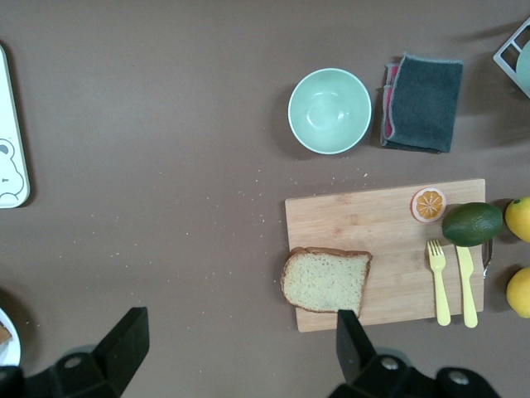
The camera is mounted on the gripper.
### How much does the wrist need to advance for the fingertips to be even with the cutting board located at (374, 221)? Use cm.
36.5

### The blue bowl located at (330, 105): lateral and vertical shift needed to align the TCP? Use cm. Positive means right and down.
11.1, -16.6

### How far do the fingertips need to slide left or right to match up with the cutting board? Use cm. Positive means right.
19.2

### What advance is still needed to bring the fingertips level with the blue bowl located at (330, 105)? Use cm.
35.0

